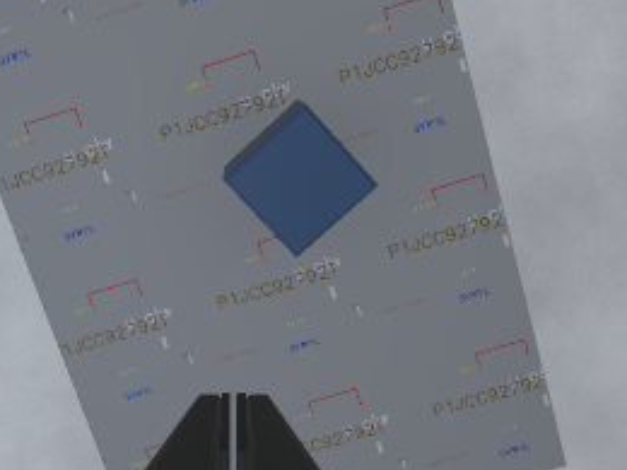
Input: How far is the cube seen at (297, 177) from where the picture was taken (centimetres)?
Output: approximately 17.5 cm
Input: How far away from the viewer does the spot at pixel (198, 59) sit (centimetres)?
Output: approximately 19.2 cm
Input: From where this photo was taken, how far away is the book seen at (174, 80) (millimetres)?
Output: approximately 193 mm
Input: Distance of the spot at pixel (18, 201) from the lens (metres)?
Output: approximately 0.196 m
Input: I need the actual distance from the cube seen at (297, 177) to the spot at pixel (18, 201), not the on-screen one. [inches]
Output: approximately 3.3 in
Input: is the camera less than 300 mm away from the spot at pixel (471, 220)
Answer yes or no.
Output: yes
